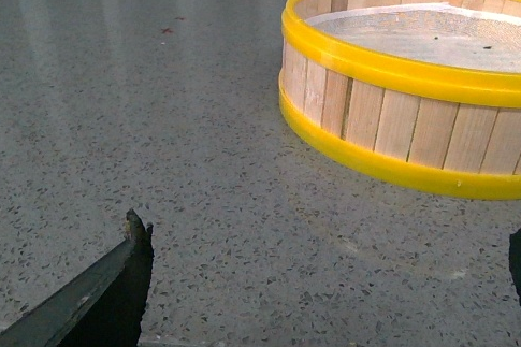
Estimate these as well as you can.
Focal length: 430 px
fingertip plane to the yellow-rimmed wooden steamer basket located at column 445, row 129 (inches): 4.1
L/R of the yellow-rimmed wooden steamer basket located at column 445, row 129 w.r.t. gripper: right
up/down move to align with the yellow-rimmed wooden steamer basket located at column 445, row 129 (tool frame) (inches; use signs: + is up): -0.8
